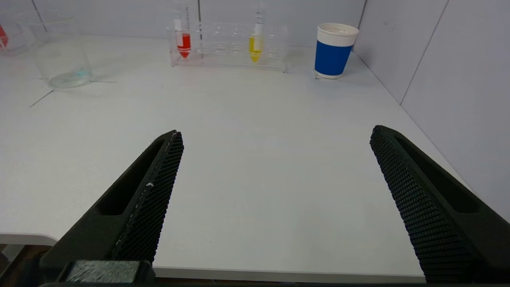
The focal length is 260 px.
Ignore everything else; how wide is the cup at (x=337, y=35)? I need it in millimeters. 63 millimeters
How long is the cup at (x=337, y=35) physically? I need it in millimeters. 111 millimeters
